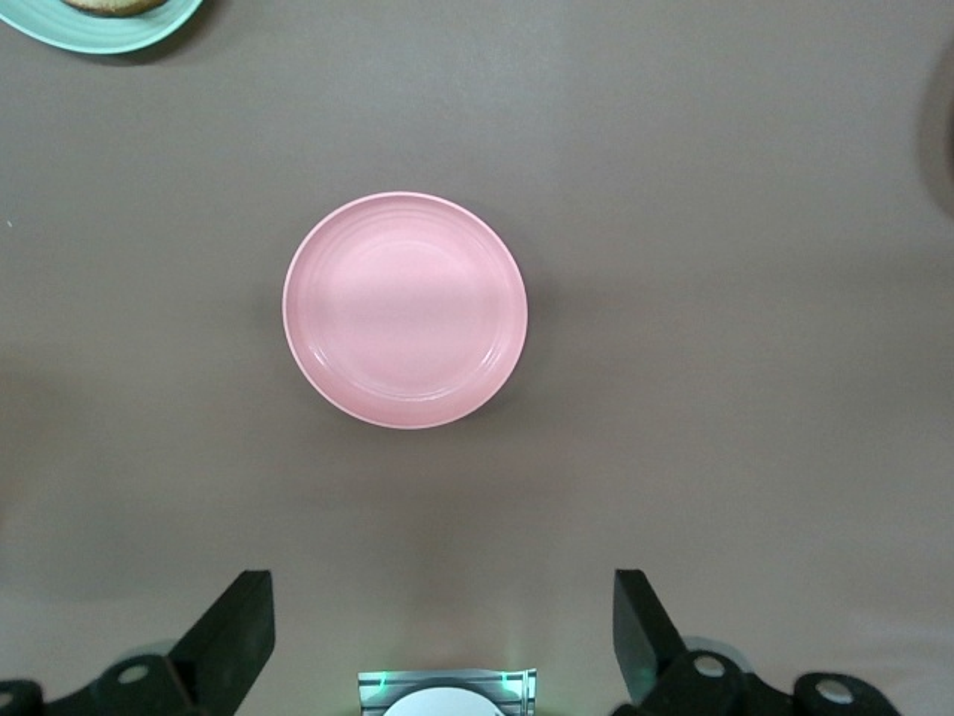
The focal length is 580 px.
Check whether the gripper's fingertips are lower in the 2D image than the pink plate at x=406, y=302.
Yes.
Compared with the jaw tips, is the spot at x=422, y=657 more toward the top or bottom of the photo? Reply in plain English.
The spot at x=422, y=657 is closer to the bottom edge than the jaw tips.
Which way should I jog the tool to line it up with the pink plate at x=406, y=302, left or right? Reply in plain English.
I'm going with left.
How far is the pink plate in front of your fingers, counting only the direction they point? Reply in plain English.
33 cm.
